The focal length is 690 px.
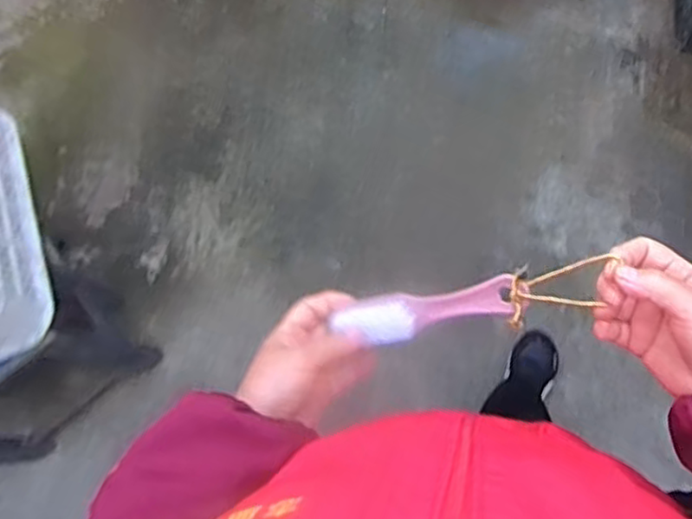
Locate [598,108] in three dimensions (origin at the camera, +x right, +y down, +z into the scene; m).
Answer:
(0.558, -0.333, 1.420)

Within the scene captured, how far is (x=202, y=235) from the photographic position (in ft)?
5.033

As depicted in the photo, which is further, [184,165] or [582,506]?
[184,165]

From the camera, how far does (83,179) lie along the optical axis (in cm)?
160.8

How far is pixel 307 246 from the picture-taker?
1.486 m

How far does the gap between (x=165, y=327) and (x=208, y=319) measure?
0.084 m

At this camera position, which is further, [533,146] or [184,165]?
[184,165]

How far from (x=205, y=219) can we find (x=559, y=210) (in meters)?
0.754

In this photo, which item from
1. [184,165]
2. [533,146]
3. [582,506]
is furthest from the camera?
[184,165]

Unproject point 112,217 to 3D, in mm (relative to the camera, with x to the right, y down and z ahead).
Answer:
(-484, -99, 1574)

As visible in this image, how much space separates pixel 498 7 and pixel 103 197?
3.192 feet

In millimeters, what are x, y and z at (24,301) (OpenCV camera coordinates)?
(-431, 49, 1050)

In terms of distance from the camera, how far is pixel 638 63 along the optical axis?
1.419 m

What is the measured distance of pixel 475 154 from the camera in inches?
57.43

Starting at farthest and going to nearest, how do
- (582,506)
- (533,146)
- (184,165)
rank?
(184,165) > (533,146) > (582,506)

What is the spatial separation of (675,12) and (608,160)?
400mm

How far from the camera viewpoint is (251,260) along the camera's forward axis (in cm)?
151.0

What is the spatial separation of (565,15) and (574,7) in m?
0.032

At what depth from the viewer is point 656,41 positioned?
55.97 inches

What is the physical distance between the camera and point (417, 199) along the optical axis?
1468 millimetres

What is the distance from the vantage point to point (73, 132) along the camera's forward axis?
165.3cm

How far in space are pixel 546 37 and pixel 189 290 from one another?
953 mm

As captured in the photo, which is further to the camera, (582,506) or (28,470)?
(28,470)
